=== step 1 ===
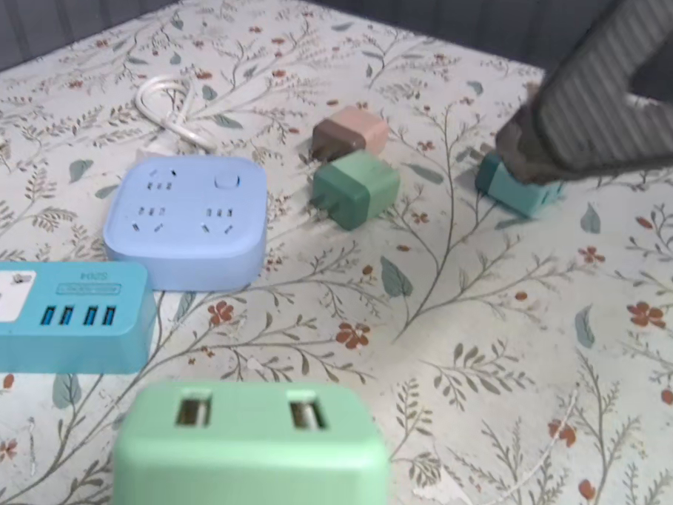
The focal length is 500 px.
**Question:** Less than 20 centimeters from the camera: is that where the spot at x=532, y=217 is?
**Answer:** no

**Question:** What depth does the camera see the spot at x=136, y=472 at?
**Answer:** 6.3 centimeters

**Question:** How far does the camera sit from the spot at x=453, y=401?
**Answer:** 26.0 centimeters

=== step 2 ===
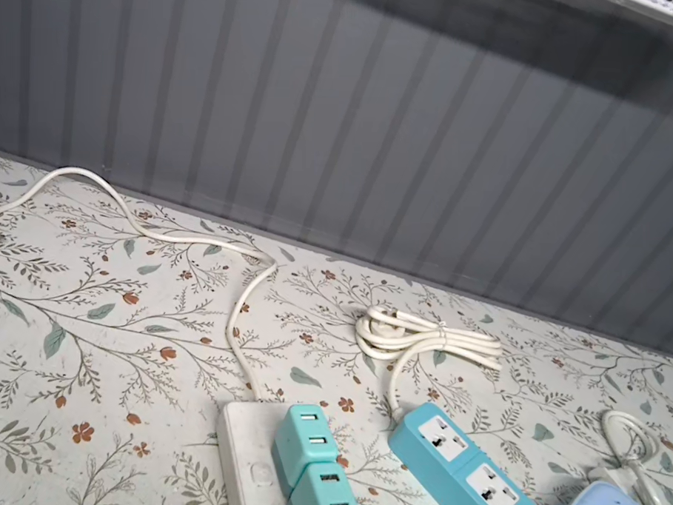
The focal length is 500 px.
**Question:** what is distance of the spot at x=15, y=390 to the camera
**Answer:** 34.0 centimeters

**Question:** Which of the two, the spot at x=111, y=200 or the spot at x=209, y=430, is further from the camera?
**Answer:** the spot at x=111, y=200

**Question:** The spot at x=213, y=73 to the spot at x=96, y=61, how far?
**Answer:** 14.3 centimeters

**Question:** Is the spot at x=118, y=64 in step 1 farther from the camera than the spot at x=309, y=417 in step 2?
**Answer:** yes

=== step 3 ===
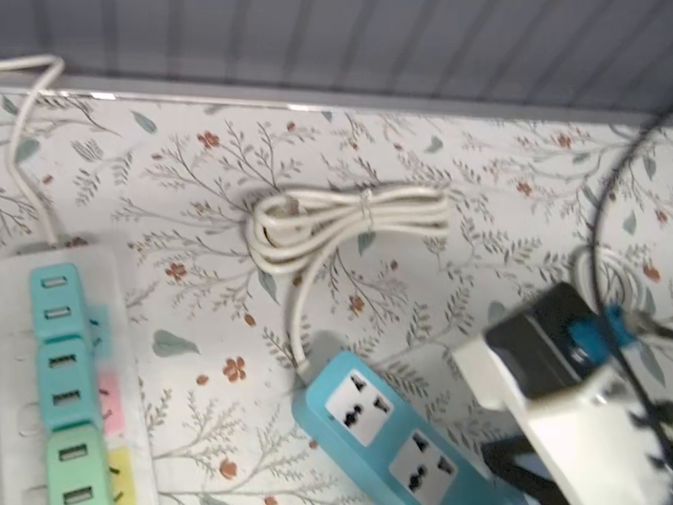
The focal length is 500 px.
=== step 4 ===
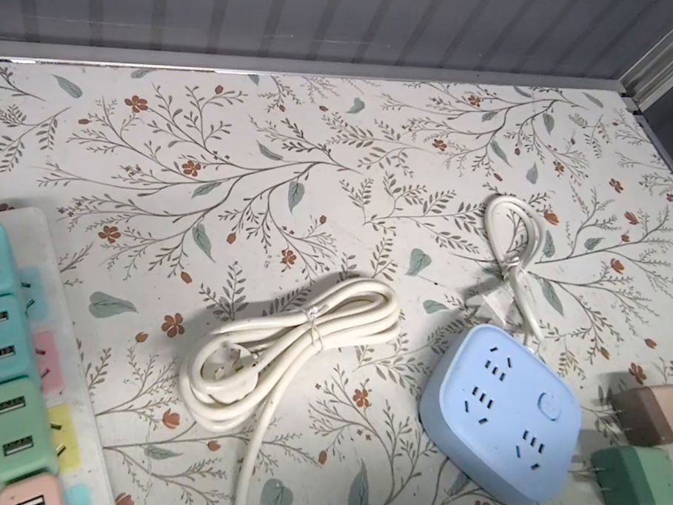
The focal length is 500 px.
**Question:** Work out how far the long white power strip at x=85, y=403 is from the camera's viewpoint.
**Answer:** 25.9 centimeters

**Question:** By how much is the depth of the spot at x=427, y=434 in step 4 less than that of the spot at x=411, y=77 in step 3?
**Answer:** 17.6 centimeters

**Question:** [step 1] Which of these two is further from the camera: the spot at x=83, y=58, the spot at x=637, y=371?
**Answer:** the spot at x=83, y=58

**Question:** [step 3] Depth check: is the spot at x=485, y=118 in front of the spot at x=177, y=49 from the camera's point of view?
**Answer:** no

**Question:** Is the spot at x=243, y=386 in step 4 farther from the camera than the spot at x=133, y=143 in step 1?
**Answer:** no

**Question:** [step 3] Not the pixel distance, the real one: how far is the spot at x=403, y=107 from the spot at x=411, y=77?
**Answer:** 4.0 centimeters

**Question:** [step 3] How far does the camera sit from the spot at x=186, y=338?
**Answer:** 33.3 centimeters

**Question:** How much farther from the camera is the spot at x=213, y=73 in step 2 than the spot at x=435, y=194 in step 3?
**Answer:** 13.4 centimeters

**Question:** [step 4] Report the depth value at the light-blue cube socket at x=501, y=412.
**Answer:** 37.1 centimeters

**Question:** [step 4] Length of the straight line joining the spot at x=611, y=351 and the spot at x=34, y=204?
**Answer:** 49.2 centimeters

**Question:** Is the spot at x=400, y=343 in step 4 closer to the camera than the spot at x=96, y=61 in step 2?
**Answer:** yes

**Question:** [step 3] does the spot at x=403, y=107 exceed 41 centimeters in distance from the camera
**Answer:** yes

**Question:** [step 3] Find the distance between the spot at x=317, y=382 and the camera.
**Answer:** 31.7 centimeters

